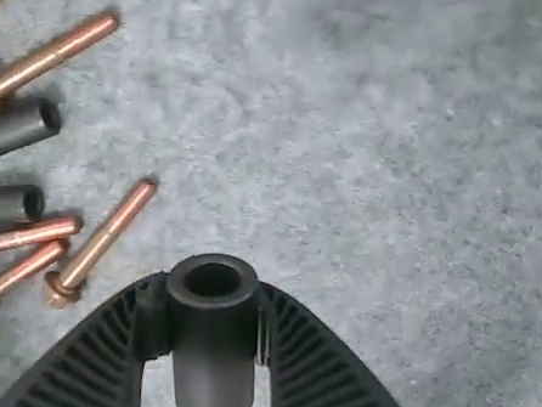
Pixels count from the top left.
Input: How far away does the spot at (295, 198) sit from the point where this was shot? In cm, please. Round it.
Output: 25 centimeters or so.
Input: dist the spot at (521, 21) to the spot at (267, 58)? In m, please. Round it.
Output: Close to 0.10 meters.
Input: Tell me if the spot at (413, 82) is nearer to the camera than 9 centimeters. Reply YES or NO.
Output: NO
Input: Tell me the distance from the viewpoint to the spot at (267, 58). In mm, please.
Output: Depth: 238 millimeters.
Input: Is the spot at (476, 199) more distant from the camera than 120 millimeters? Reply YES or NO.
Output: YES
